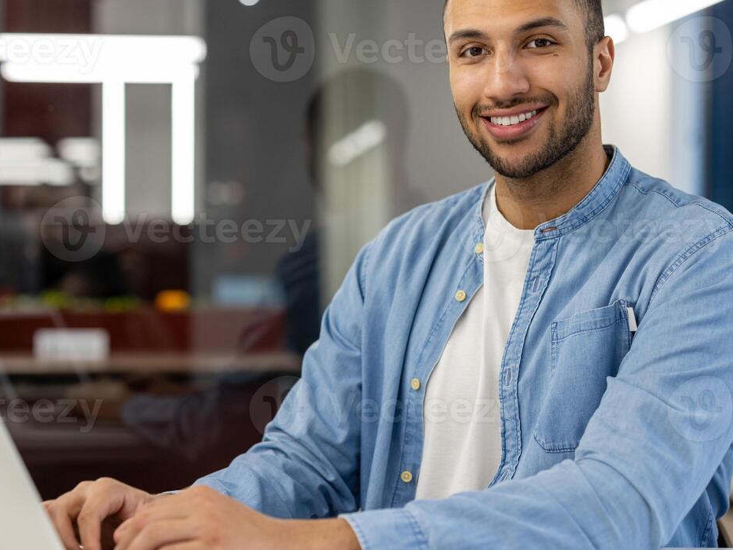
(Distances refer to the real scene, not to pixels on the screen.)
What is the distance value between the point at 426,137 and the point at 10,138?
3.45 ft

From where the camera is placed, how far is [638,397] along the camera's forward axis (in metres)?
1.24

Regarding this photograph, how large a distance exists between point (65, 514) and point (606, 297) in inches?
29.5

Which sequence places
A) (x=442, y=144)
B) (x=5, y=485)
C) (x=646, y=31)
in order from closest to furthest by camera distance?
(x=5, y=485), (x=442, y=144), (x=646, y=31)

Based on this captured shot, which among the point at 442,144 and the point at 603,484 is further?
the point at 442,144

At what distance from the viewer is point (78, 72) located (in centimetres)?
268

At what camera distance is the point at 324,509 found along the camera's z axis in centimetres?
159

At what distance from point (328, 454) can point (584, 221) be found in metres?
0.52

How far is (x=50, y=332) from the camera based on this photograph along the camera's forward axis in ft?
8.93

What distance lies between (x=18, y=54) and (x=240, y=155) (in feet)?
1.99

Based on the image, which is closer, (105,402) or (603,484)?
(603,484)

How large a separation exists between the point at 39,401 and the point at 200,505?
177cm

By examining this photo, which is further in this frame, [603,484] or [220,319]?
[220,319]

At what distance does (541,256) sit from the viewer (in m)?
1.57

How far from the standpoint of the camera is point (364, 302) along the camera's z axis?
1.72m

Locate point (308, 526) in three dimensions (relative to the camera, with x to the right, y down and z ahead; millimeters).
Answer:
(-59, 254, 1091)

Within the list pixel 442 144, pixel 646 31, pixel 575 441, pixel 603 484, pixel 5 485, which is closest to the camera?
pixel 5 485

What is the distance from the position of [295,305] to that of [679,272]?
1.52 m

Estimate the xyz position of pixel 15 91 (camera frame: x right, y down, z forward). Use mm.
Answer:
(-887, -463, 2674)

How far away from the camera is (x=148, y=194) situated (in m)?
2.70

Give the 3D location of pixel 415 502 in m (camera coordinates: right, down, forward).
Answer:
(0.05, 0.24, 1.13)

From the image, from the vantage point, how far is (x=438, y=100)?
268 cm

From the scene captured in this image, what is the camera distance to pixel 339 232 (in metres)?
2.74
